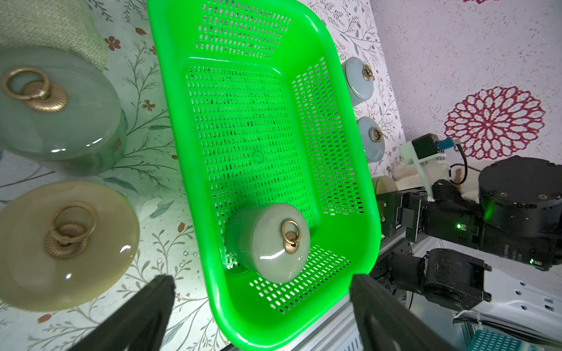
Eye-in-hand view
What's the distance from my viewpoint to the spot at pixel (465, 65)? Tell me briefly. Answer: Looks like 0.53 m.
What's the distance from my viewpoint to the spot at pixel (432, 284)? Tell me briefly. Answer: Looks like 0.36 m.
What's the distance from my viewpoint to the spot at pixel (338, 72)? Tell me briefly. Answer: Looks like 0.31 m.
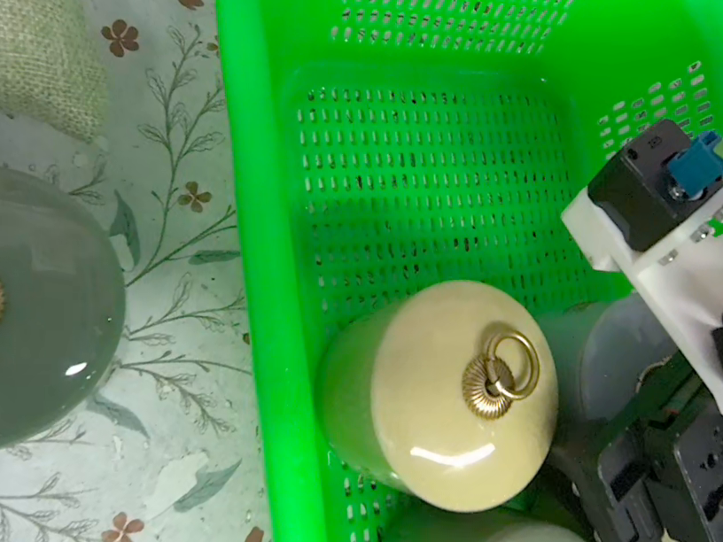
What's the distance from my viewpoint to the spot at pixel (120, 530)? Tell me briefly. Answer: Looks like 0.26 m.
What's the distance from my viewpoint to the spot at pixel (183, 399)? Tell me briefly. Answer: Looks like 0.28 m.
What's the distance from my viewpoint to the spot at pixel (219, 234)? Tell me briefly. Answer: Looks like 0.29 m.
